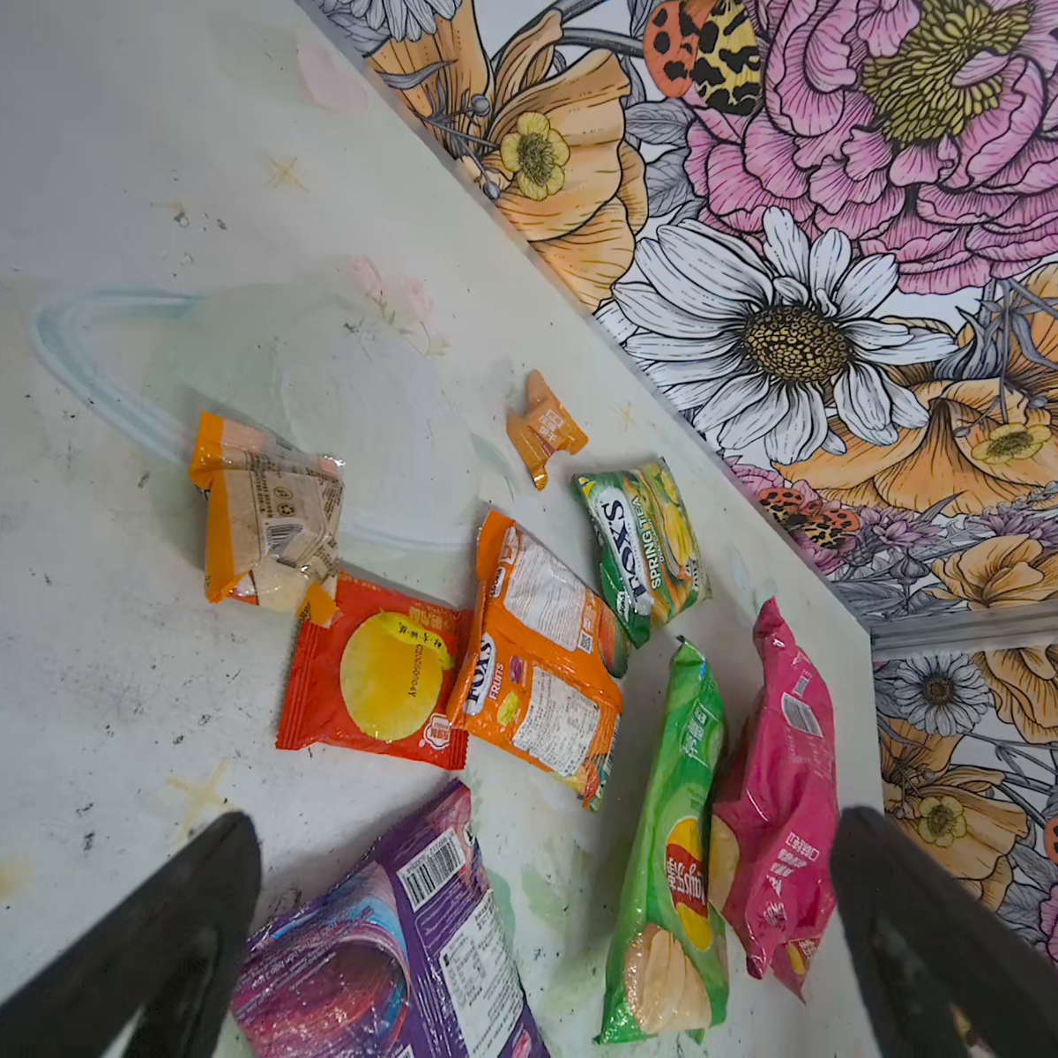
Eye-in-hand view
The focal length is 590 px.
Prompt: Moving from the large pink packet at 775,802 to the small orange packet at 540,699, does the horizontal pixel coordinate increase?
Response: no

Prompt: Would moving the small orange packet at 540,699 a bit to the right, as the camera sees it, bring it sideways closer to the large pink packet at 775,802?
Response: yes

